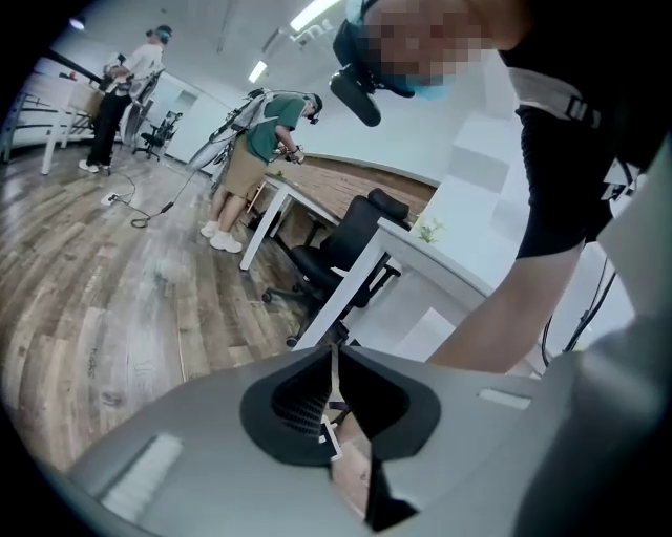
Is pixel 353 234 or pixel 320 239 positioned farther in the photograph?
pixel 320 239

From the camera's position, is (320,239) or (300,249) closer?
(300,249)

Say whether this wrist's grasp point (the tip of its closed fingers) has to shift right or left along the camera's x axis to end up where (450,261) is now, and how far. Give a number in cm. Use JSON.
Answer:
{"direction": "right", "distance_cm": 29.6}

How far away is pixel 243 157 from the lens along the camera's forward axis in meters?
0.95

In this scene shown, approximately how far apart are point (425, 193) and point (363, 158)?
758 millimetres

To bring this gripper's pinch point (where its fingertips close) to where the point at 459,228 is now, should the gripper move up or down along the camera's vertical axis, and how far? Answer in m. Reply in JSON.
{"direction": "up", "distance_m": 0.318}

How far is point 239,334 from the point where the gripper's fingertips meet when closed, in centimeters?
77.4

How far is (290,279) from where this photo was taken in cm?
150.3

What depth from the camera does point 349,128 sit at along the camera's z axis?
171.0 centimetres

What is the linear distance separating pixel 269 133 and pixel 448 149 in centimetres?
145.1

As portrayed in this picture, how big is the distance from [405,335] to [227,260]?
1378 millimetres

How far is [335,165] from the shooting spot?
6.210 ft

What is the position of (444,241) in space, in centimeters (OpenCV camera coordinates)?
(69.1, -17.8, 88.5)

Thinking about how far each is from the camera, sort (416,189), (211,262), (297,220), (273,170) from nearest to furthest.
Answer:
(211,262) → (416,189) → (297,220) → (273,170)

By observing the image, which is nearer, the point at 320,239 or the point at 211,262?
the point at 211,262

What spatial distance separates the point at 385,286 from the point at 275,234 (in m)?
1.91

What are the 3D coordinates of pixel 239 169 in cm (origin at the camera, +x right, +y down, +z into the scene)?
(-72.3, -76.2, 98.0)

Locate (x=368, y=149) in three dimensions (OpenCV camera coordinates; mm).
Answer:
(350, -1302, 1459)

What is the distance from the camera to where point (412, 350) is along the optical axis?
40.44 inches

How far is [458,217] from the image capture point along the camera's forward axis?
0.85 m

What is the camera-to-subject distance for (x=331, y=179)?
187.5cm

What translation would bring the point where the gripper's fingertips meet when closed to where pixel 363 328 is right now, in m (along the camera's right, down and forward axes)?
(0.188, 0.359, 0.946)

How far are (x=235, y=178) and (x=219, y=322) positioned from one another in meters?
1.04

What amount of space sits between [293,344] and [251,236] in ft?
5.12

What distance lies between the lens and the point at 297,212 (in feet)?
6.99

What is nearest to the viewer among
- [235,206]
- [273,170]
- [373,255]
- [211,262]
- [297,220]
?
[373,255]

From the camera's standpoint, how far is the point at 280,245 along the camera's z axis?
2.16m
